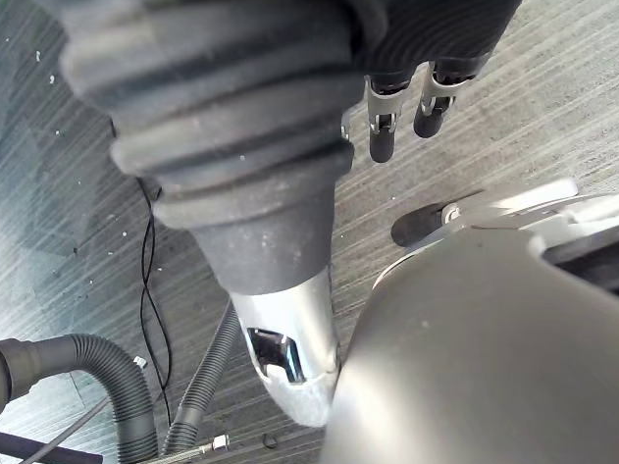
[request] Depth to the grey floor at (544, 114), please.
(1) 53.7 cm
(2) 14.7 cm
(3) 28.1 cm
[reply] (1) 53.7 cm
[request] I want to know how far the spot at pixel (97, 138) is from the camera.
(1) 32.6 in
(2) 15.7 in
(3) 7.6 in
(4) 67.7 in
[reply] (1) 32.6 in
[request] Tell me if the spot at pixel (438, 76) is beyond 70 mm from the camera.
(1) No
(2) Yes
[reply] (2) Yes
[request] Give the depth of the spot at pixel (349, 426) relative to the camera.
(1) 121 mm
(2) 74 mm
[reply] (2) 74 mm
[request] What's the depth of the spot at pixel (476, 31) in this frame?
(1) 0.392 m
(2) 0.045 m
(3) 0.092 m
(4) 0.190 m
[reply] (3) 0.092 m
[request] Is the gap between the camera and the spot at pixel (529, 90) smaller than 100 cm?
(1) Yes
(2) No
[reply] (1) Yes
